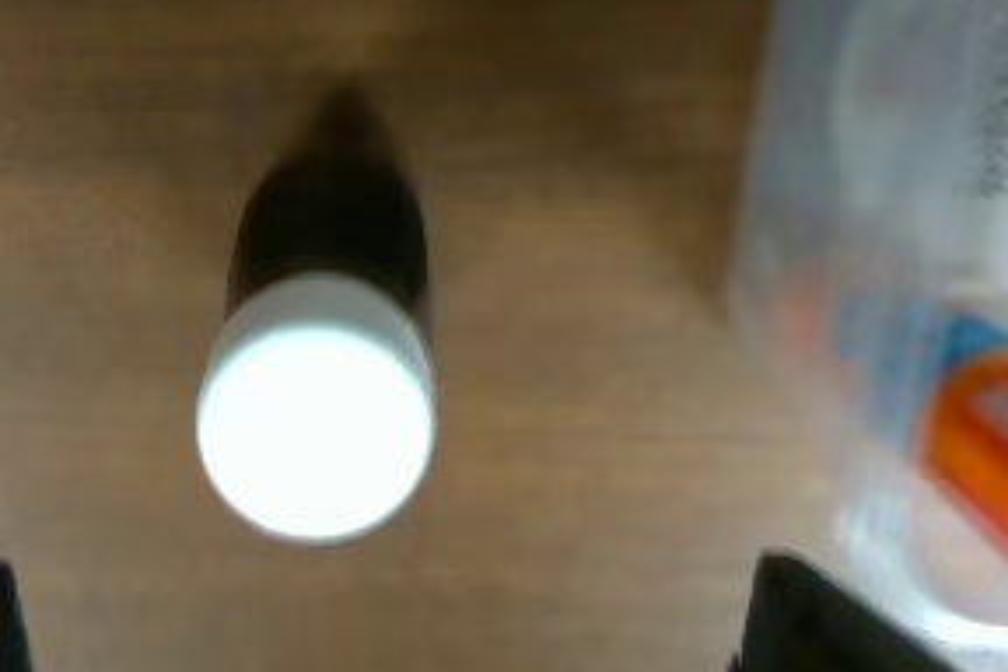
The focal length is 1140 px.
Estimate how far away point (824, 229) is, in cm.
25.0
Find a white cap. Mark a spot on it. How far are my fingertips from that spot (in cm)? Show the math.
Where the fingertips would meet: pixel (386, 618), depth ≈ 9.5 cm
White cap: pixel (316, 428), depth ≈ 14.0 cm
Ahead = object depth - fingertip depth = 14.0 - 9.5 = 4.5 cm
Right of the fingertips ≈ -0.9 cm
Down from the fingertips ≈ -0.8 cm
Total distance = √(ahead² + right² + down²) = √(4.5² + (-0.9)² + (-0.8)²) = 4.7 cm
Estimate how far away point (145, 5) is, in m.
0.239
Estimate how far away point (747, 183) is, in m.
0.247
